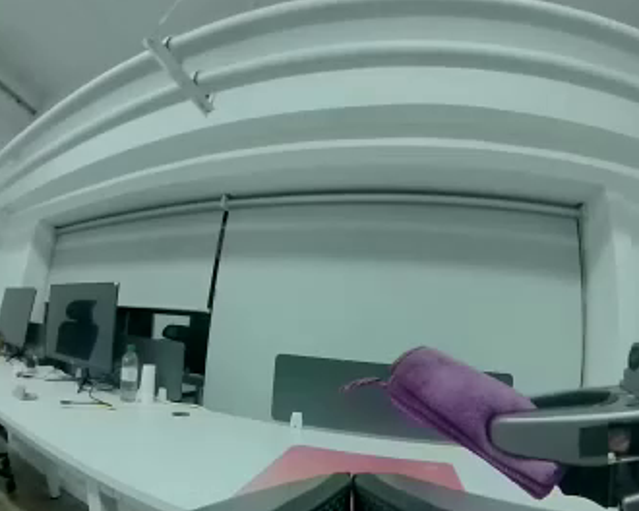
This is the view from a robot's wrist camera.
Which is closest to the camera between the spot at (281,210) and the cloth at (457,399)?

cloth at (457,399)

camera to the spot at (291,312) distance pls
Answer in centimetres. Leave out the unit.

129.9

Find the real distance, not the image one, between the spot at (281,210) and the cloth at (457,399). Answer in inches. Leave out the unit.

55.1

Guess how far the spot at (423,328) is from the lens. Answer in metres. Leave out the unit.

1.131

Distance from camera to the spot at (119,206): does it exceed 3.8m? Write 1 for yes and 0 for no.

0

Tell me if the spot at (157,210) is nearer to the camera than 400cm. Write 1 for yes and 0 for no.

1

